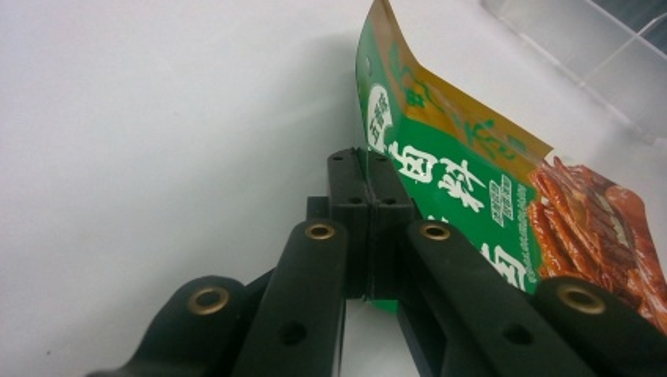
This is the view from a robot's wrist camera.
(1) Looking at this photo, is the spot at (x=268, y=117) or the spot at (x=395, y=291) farther from where the picture was taken?
A) the spot at (x=395, y=291) B) the spot at (x=268, y=117)
Solution: B
(2) Looking at this photo, is the spot at (x=159, y=102) or the spot at (x=507, y=55) farther from where the picture was taken?
A) the spot at (x=159, y=102) B) the spot at (x=507, y=55)
Solution: B
(3) Looking at this photo, is the spot at (x=169, y=101) or the spot at (x=381, y=357) farther from where the picture was taken?
A) the spot at (x=381, y=357) B) the spot at (x=169, y=101)
Solution: B
(4) Estimate the distance between the camera and the spot at (x=27, y=175).
A) 111 mm B) 56 mm C) 28 mm D) 14 mm
Solution: A
(5) distance from the spot at (x=268, y=117) to the spot at (x=27, y=175)?
A) 61 mm B) 91 mm
Solution: B
(6) Determine the distance from the spot at (x=381, y=357) to the spot at (x=169, y=101).
A) 134 mm B) 236 mm
Solution: A
